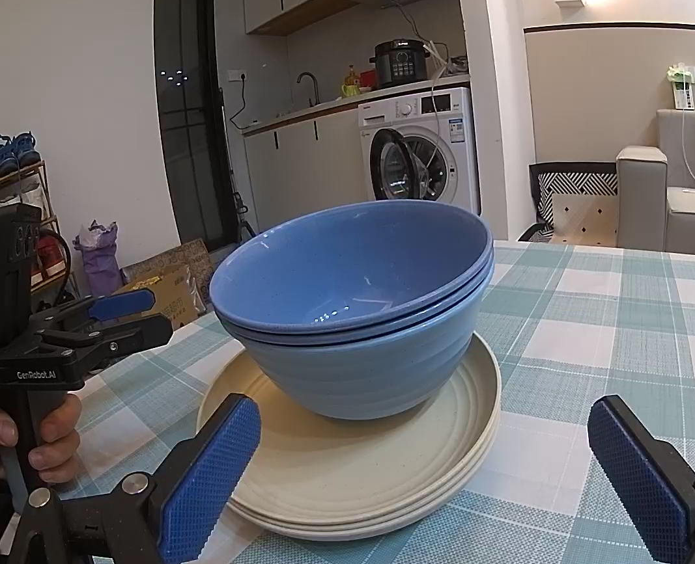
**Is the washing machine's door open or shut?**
Open

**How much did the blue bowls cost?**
Can't tell from the photo

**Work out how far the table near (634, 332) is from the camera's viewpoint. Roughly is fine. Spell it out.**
twenty-nine centimetres

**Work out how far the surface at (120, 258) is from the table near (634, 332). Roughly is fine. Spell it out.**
one hundred ninety-six centimetres

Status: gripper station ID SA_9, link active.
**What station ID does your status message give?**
The status message gives the station ID as SA_9.

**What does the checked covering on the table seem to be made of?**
It seems to be made of woven fabric.

